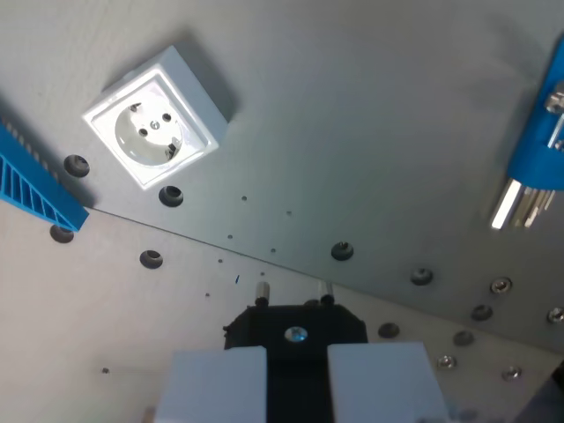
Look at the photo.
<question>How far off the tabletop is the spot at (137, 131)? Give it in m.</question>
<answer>0.036 m</answer>
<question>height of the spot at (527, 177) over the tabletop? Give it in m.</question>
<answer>0.018 m</answer>
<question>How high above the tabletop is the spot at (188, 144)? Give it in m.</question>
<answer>0.053 m</answer>
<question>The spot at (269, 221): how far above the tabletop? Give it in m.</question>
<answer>0.000 m</answer>
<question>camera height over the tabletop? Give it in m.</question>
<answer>0.363 m</answer>
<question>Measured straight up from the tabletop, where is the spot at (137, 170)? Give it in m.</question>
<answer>0.051 m</answer>
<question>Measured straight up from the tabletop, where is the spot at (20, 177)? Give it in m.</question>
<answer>0.033 m</answer>
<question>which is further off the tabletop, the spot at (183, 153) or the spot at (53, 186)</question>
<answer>the spot at (183, 153)</answer>
